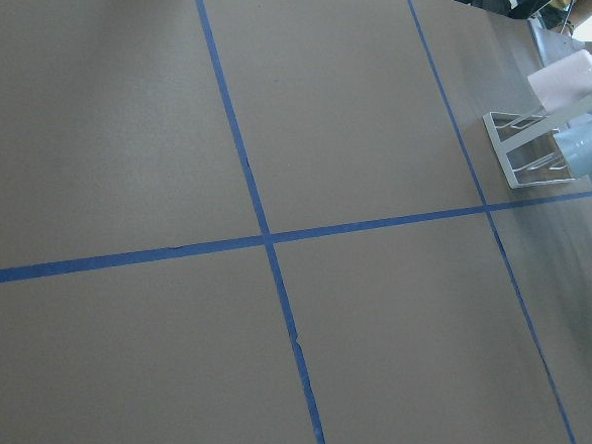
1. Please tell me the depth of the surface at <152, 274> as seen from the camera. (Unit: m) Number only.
0.390
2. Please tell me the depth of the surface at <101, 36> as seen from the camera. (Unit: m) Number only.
0.441
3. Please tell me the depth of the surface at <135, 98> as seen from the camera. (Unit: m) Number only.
0.439
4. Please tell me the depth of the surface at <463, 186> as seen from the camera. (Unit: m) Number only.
0.690
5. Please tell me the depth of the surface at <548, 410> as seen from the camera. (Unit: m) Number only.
0.622
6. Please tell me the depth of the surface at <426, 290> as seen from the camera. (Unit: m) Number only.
0.571
